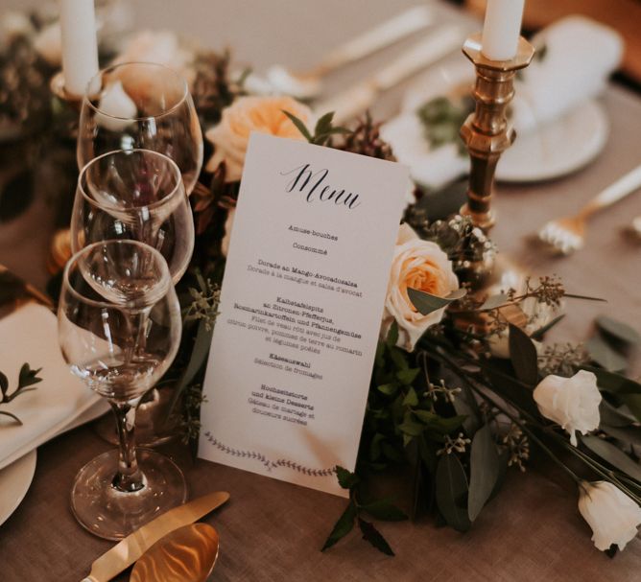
1. The gold flatware located at x=351, y=52 and the printed menu card located at x=299, y=312: which of them is farther from the lens?
the gold flatware
2. The white plate located at x=529, y=149 and the wine glass located at x=121, y=373: which of them is farther from the lens?
the white plate
3. The gold candlestick holder located at x=489, y=150 and the white linen napkin located at x=533, y=100: which of them is farther from the lens?
the white linen napkin
4. I'm curious how long the printed menu card located at x=299, y=312 is.
8.2 inches
5. Length of the wine glass located at x=121, y=373?
6.7 inches
6. Could a parallel gripper set to 2 inches close around the printed menu card located at x=299, y=312? (Y/N)
N
